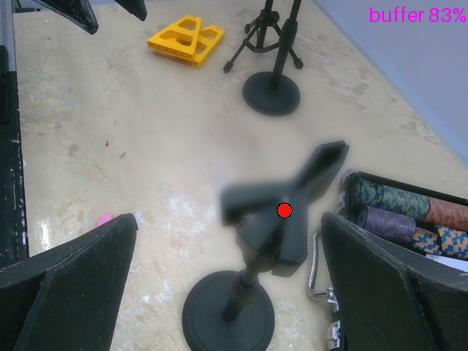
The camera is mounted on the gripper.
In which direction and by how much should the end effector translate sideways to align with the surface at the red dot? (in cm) right 3
